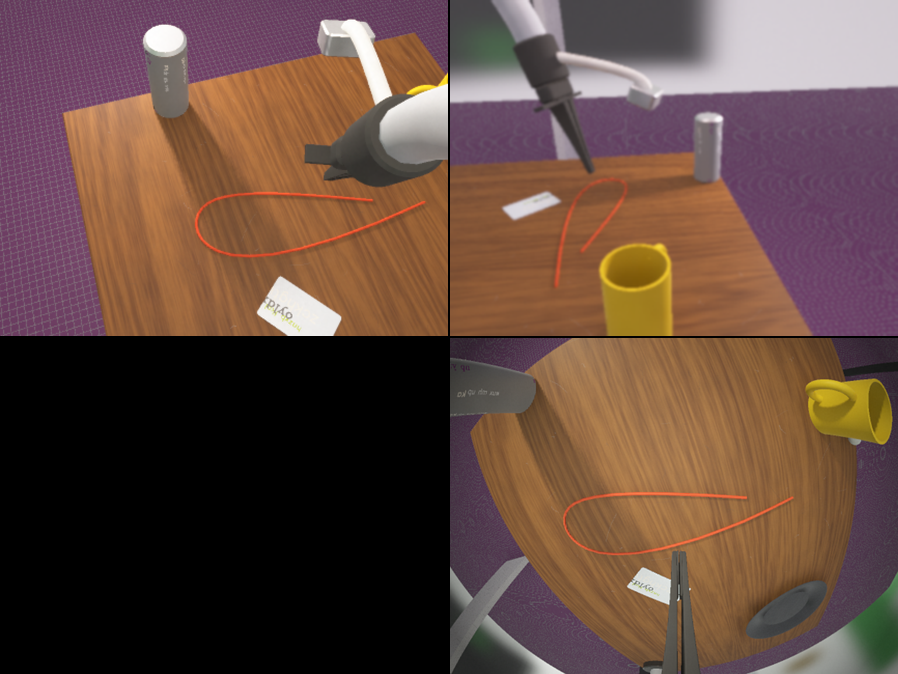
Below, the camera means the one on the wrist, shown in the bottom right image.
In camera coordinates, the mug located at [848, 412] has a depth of 10.8 cm.
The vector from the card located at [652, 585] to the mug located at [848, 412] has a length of 33.6 cm.
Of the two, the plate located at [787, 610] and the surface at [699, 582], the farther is the plate located at [787, 610].
